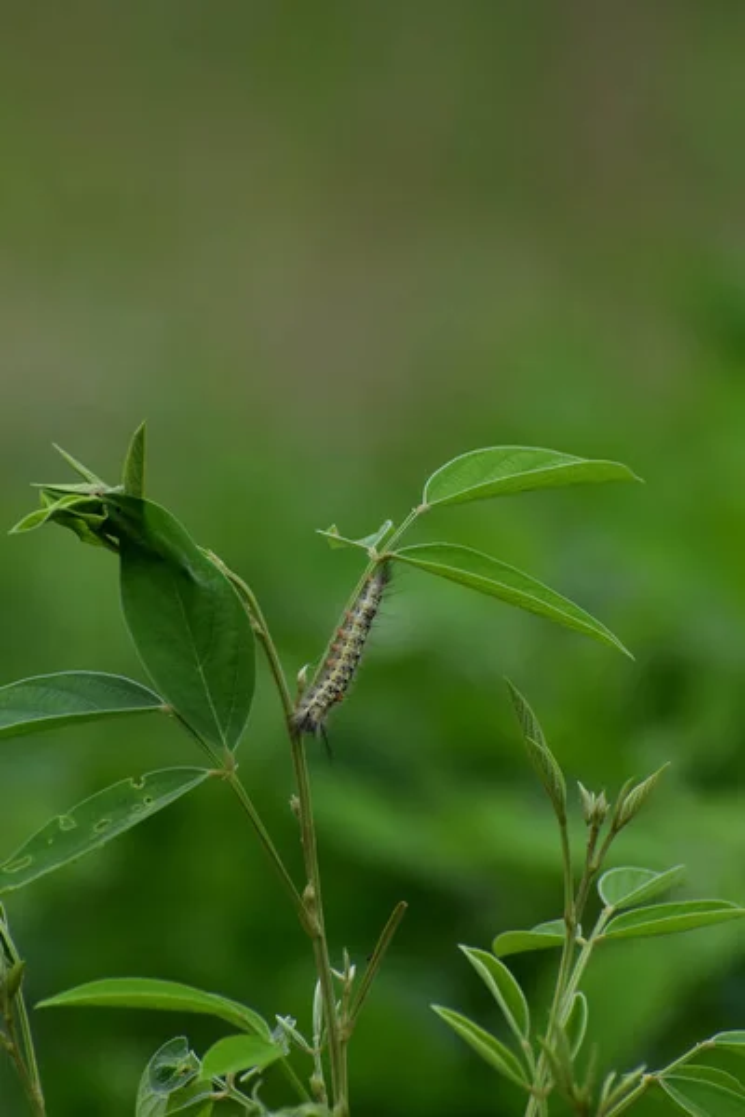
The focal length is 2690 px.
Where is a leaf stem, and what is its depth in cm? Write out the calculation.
Location: (375, 963)
Edges: (349, 1032), (403, 901)
Apparent size = sqrt((403 - 349)^2 + (1032 - 901)^2) = 142 px
Real size ≈ 2.4 cm
Depth = focal length * real size / apparent size = 2690 * 2.4 / 142 = 45.5 cm
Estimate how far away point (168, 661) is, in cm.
47.7
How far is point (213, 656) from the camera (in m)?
0.476
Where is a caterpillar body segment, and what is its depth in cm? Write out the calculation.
Location: (341, 658)
Edges: (304, 732), (388, 563)
Apparent size = sqrt((388 - 304)^2 + (732 - 563)^2) = 189 px
Real size ≈ 3.6 cm
Depth = focal length * real size / apparent size = 2690 * 3.6 / 189 = 51.2 cm
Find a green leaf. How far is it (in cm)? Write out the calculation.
Location: (185, 620)
Edges: (131, 497), (237, 743)
Apparent size = sqrt((237 - 131)^2 + (743 - 497)^2) = 268 px
Real size ≈ 4.7 cm
Depth = focal length * real size / apparent size = 2690 * 4.7 / 268 = 47.2 cm
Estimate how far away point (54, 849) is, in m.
0.461
